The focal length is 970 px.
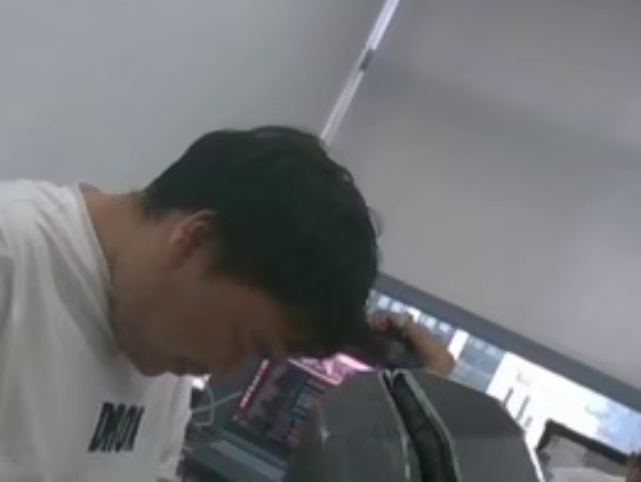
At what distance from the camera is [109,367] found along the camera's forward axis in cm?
91.7

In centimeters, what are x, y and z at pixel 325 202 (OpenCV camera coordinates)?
(0.1, -3.2, 84.9)

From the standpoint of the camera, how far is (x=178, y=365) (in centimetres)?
92.6

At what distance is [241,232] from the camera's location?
33.14 inches

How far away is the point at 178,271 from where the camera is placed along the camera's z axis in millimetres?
870

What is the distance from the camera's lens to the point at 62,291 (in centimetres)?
88.0

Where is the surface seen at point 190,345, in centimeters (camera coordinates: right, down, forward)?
(-12.5, 9.9, 89.9)

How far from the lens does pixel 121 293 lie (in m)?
0.900

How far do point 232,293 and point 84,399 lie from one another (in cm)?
18.1

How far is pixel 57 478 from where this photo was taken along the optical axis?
2.881 ft

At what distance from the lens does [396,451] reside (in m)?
0.076

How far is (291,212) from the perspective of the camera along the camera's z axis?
83.9cm

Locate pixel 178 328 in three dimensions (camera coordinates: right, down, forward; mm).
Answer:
(-135, 82, 891)
